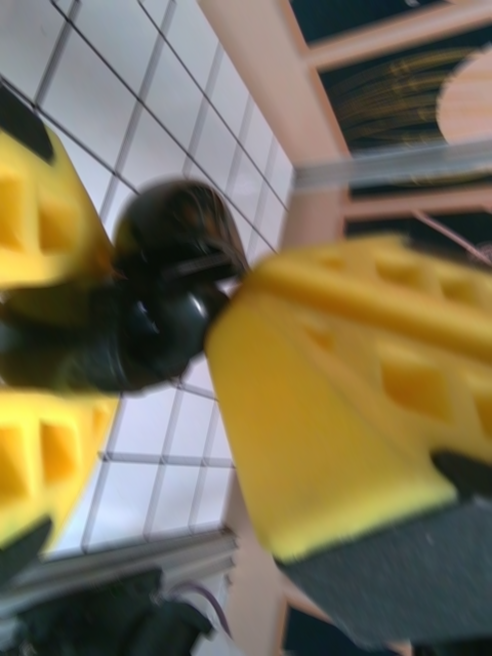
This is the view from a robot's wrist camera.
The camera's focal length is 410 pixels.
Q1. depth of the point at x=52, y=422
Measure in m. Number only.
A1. 0.066

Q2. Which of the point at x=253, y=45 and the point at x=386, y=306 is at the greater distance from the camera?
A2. point at x=253, y=45

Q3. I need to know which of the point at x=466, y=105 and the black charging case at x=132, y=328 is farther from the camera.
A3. point at x=466, y=105

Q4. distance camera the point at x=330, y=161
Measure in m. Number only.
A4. 0.832

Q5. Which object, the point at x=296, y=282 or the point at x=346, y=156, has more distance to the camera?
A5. point at x=346, y=156

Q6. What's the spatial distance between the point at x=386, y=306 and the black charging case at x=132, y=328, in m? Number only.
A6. 0.044

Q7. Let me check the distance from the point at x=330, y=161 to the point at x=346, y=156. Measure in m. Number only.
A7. 0.033

